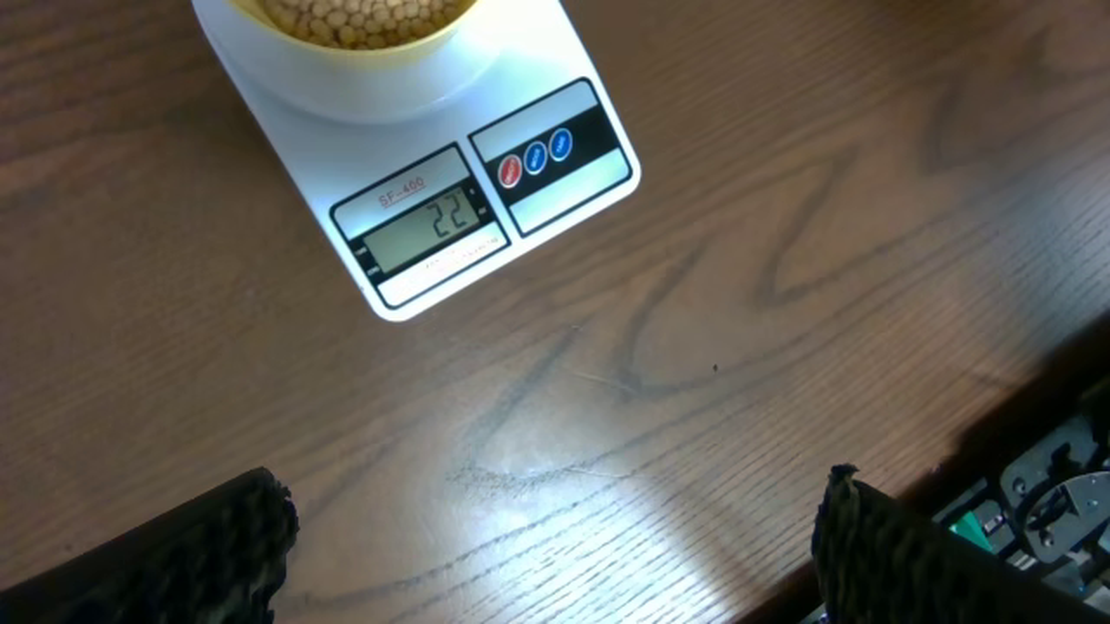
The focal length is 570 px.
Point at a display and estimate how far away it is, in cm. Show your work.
Location: (444, 217)
Edge pixels: (373, 255), (471, 204)
Size in the image = sqrt((471 - 373)^2 + (255 - 204)^2) = 110 px
Physical size: about 5.2 cm
Distance = focal length * physical size / size in the image = 570 * 5.2 / 110 = 26.9 cm
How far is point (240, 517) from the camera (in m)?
0.084
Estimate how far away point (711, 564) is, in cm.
32.0
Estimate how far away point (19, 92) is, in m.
0.251
